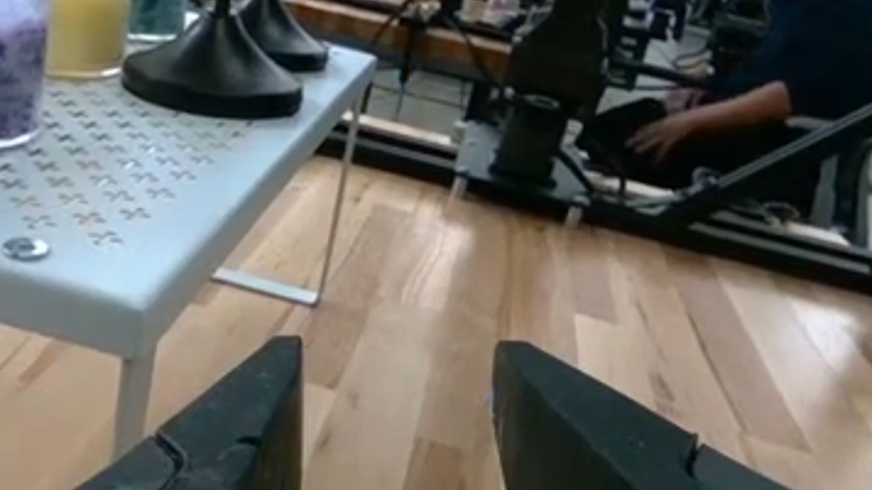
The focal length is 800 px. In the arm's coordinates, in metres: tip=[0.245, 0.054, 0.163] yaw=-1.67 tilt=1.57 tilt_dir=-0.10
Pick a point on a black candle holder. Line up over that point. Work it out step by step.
Black candle holder: pixel (204, 74)
Where the gripper would land: below the picture
Error right in the picture ≈ -0.063 m
Error up in the picture ≈ 0.202 m
Picture right, in the arm's axes = (cos(yaw), sin(yaw)) = (cos(-1.67), sin(-1.67)) = (-0.099, -0.995)
Picture up, in the arm's axes = (-sin(yaw), cos(yaw)) = (0.995, -0.099)
Move = error right · picture right + error up · picture up = -0.063 · (-0.099, -0.995) + 0.202 · (0.995, -0.099) = (0.207, 0.043) m
New position = tip + move = (0.245, 0.054) + (0.207, 0.043) = (0.452, 0.097) m
Distance to move = √(0.207² + 0.043²) = 0.211 m
Lined up before moving (within 0.02 m)? 0.211 ≥ 0.02, so no
